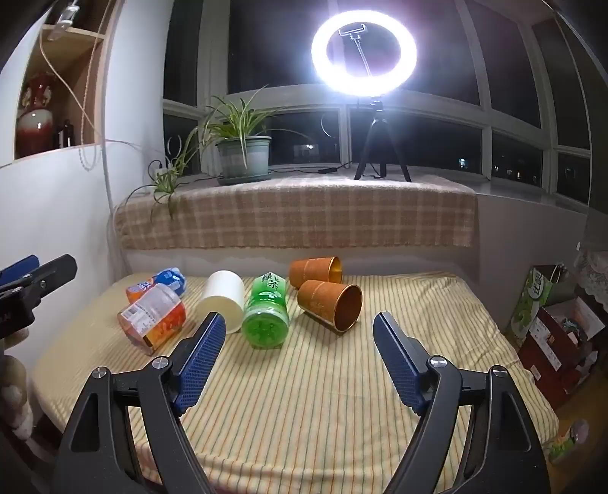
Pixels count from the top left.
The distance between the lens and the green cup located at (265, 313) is 11.3 inches.
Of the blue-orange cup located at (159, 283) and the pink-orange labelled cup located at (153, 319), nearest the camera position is the pink-orange labelled cup.
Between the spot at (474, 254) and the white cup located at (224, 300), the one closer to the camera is the white cup located at (224, 300).
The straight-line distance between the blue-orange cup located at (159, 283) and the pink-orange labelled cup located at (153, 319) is 2.7 inches.
